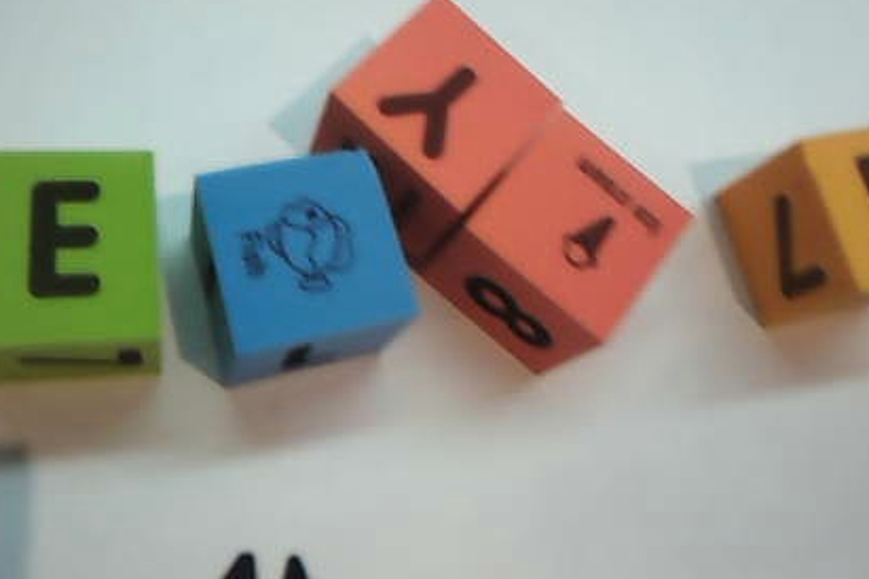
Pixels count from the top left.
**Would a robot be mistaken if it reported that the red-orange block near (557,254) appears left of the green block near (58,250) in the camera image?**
yes

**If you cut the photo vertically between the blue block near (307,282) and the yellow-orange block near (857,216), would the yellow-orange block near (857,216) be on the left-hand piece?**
no

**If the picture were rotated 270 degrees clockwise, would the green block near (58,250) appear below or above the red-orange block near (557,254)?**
below

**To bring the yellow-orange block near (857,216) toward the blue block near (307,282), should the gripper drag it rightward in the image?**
no

